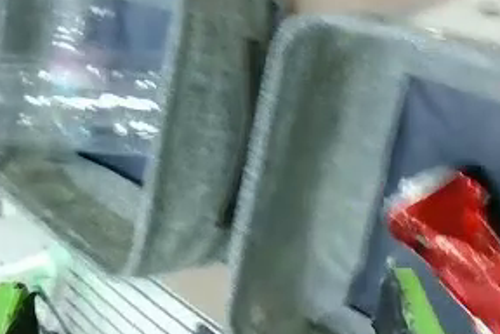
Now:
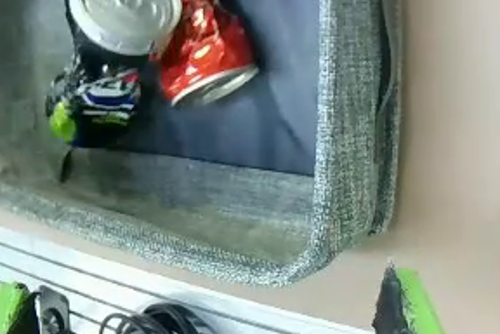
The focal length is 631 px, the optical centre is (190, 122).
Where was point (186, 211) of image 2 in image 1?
out of view
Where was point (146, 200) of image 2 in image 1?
out of view
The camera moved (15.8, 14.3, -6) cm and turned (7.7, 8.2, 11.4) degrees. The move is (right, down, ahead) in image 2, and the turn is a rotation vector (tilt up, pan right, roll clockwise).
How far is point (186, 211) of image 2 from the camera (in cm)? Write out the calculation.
In image 1: out of view, so can't triangulate
Depth by eye ~ 38.1 cm
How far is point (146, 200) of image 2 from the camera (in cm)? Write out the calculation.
In image 1: out of view, so can't triangulate
Depth by eye ~ 40.9 cm
